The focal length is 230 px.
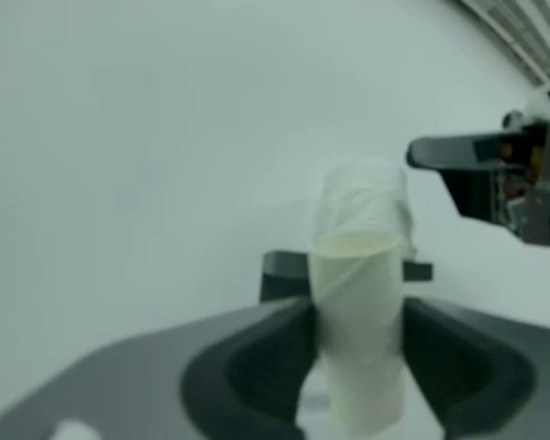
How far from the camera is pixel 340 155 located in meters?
0.30

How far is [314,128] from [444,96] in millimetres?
401

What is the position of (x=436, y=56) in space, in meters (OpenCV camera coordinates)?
(0.440, -0.485, 0.437)

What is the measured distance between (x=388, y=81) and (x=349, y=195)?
338 millimetres

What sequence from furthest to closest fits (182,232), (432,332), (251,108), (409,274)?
1. (251,108)
2. (182,232)
3. (409,274)
4. (432,332)

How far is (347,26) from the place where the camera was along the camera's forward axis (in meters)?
0.37

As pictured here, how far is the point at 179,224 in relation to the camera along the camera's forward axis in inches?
10.02

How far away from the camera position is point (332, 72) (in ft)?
1.09

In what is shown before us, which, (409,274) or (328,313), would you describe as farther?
(409,274)

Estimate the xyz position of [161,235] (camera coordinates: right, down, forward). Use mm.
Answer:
(-121, 17, 249)

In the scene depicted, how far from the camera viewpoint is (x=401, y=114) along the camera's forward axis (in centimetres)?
34.8

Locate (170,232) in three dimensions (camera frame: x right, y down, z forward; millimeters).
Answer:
(-111, 14, 252)

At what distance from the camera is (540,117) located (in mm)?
87

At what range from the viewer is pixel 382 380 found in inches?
3.37

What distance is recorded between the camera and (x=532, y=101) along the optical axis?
90 millimetres

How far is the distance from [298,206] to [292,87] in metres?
0.18

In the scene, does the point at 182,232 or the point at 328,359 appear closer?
the point at 328,359

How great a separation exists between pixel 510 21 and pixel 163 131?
74.58 inches

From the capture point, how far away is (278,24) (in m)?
0.33

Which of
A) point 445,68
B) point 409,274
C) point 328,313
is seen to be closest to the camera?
point 328,313

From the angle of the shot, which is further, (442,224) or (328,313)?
(442,224)
